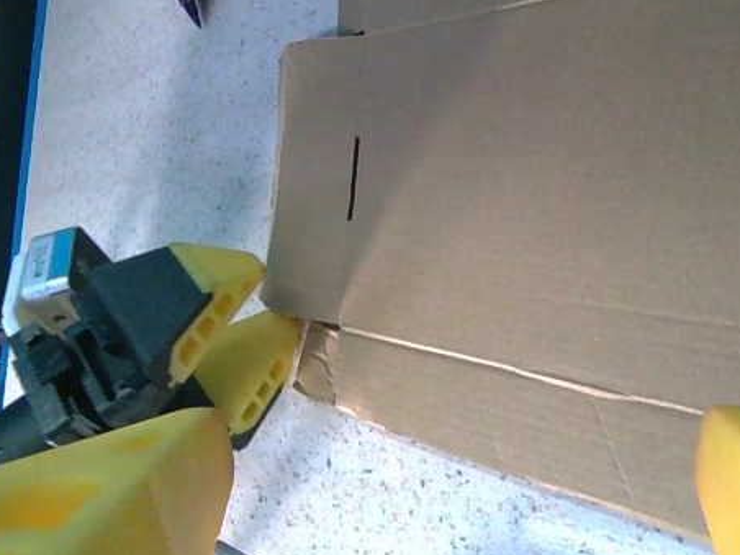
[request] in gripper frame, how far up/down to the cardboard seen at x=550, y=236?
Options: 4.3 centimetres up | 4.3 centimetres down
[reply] 4.3 centimetres down
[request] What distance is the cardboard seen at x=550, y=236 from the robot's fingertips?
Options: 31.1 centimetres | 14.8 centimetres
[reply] 14.8 centimetres
